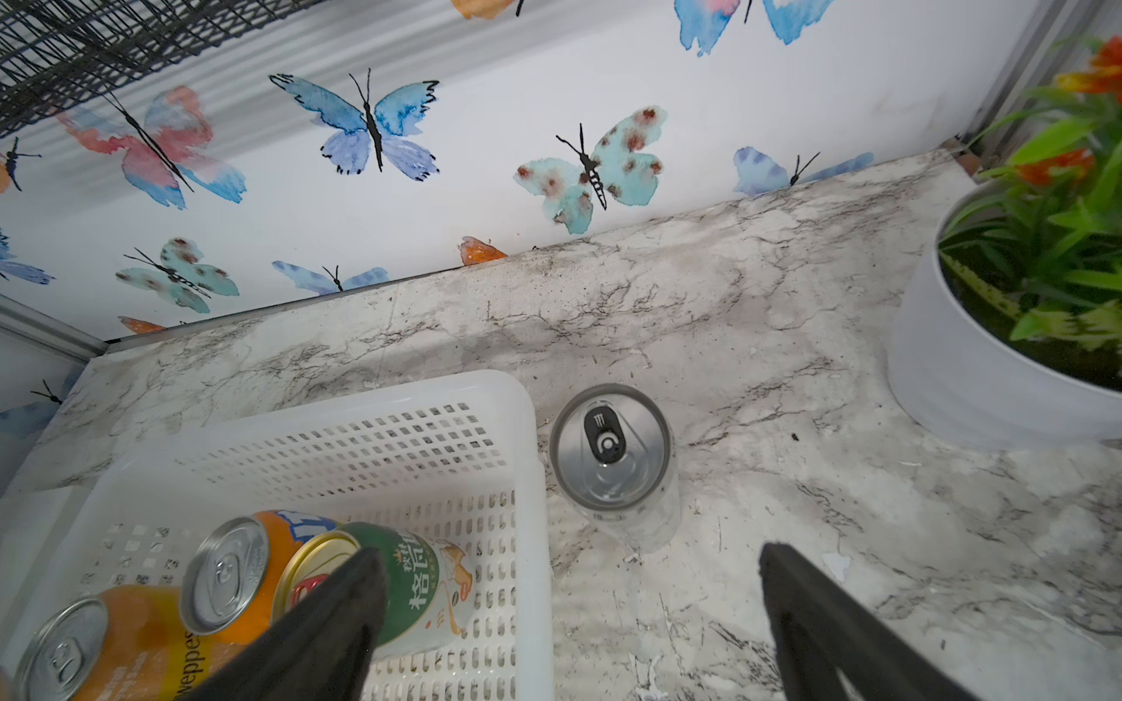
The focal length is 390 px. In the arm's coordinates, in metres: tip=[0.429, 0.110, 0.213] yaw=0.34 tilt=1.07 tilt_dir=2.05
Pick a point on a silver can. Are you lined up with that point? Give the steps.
Silver can: pixel (609, 448)
Spot straight below the gripper: (641, 609)
Error right in the picture ~ 0.004 m
Error up in the picture ~ 0.051 m
Picture right, in the arm's axes = (cos(yaw), sin(yaw)) = (cos(0.34), sin(0.34)) = (0.943, 0.333)
Picture up, in the arm's axes = (-sin(yaw), cos(yaw)) = (-0.333, 0.943)
Move = error right * picture right + error up * picture up = 0.004 * (0.943, 0.333) + 0.051 * (-0.333, 0.943) = (-0.013, 0.049) m
Target = tip + move = (0.429, 0.110) + (-0.013, 0.049) = (0.416, 0.159) m
Distance to move = sqrt((-0.013)**2 + 0.049**2) = 0.051 m
Lined up (within 0.02 m)? 0.051 >= 0.02, so no
